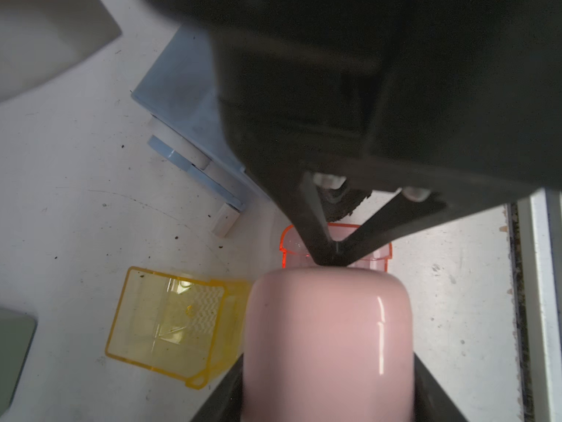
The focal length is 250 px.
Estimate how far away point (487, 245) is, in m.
0.148
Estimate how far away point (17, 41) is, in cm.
20.7
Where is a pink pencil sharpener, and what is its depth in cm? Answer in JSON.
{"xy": [326, 343], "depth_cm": 7.1}
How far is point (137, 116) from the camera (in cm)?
18.4
